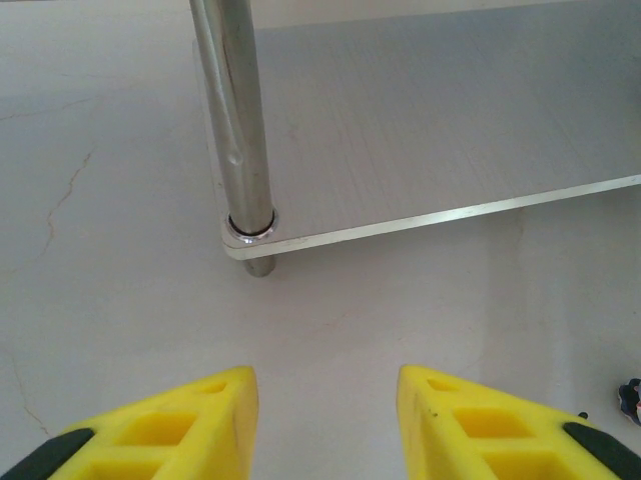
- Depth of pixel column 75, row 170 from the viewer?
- ~32.4 cm
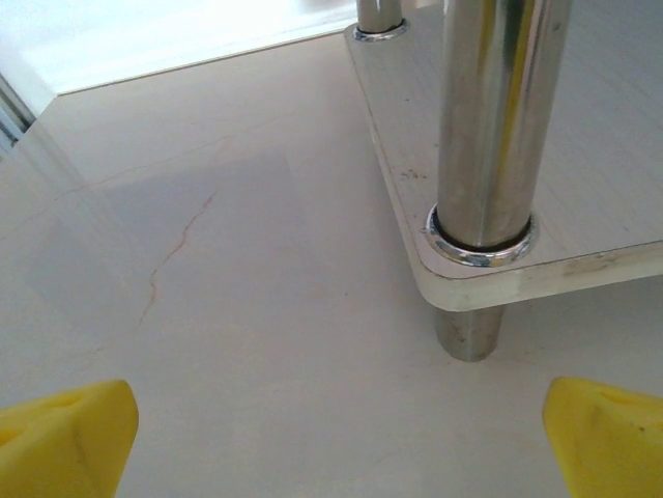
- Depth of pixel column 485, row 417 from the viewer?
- ~14.4 cm
